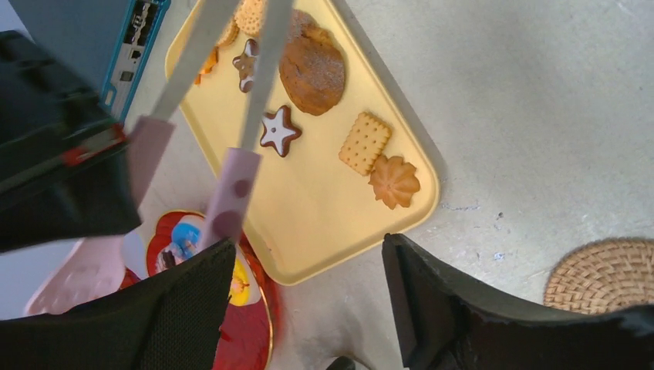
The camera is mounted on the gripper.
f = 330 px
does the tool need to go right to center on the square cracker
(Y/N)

Y.

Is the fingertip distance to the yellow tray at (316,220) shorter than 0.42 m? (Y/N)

Y.

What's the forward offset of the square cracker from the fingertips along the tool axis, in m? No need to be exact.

The square cracker: 0.14 m.

